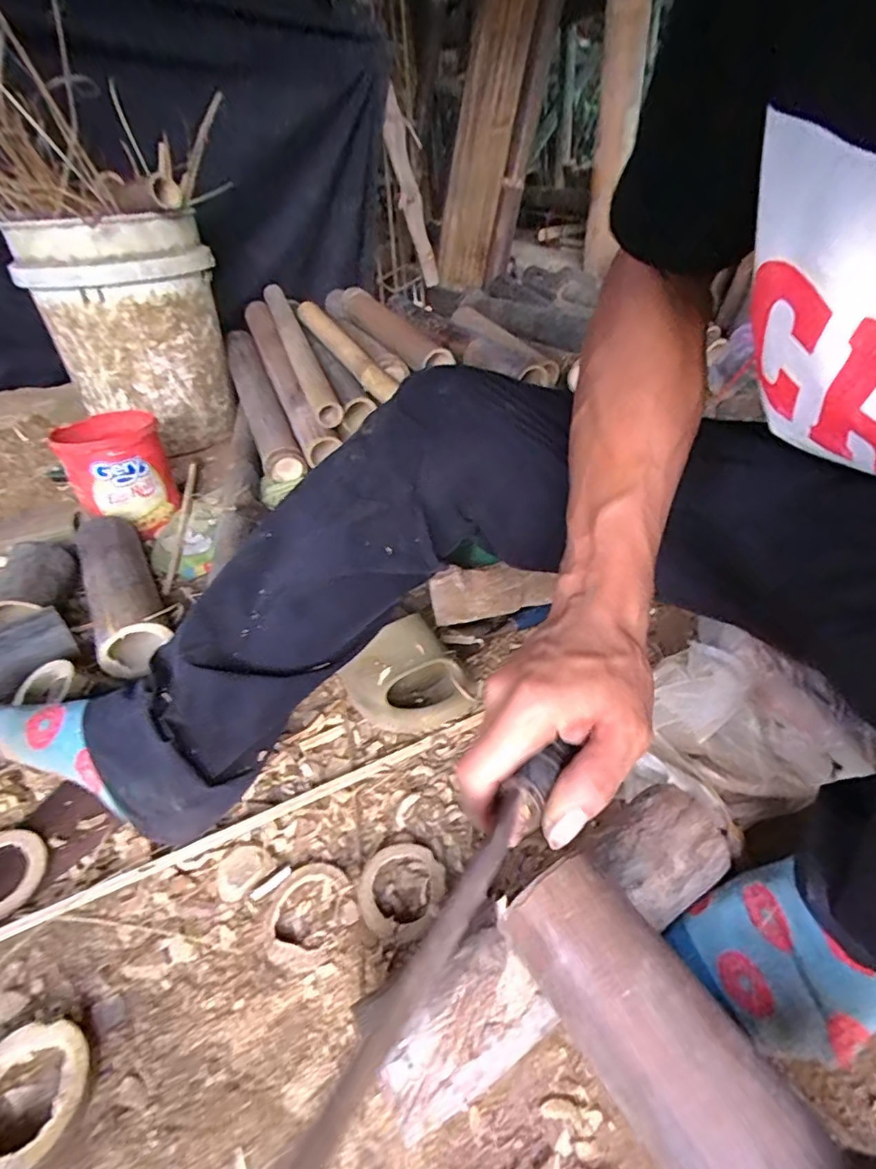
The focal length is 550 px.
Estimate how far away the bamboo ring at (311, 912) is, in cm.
41.3
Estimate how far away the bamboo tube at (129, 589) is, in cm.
67.5
